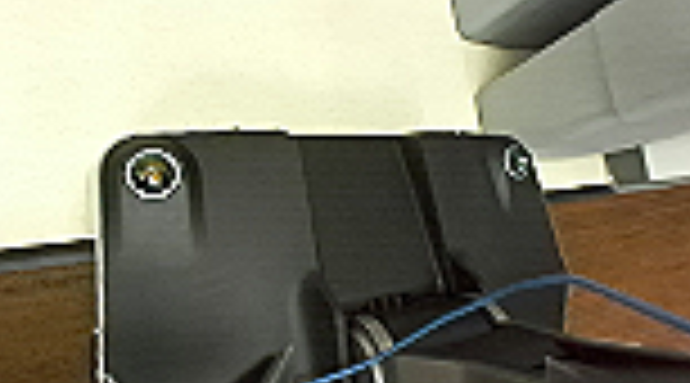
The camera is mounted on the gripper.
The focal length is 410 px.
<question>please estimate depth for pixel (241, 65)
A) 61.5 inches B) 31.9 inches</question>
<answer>B) 31.9 inches</answer>
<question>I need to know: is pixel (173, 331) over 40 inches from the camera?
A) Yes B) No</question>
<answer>B) No</answer>
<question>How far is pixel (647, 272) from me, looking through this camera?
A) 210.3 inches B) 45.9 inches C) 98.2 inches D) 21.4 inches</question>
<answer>B) 45.9 inches</answer>
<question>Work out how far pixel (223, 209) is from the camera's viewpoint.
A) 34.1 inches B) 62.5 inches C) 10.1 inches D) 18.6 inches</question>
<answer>D) 18.6 inches</answer>
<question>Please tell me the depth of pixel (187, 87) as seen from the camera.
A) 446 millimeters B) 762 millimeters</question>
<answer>B) 762 millimeters</answer>
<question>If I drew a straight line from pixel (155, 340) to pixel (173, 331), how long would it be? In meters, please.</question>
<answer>0.018 meters</answer>
